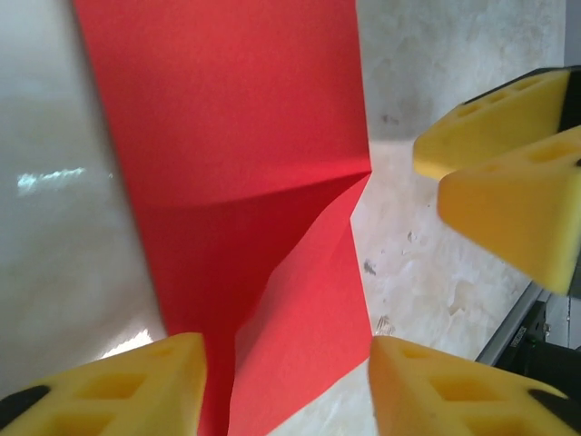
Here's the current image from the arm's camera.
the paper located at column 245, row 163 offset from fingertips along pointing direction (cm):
5
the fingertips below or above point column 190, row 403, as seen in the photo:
above
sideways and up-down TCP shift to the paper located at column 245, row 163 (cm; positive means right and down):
(-2, -3)
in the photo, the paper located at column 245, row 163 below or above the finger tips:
above
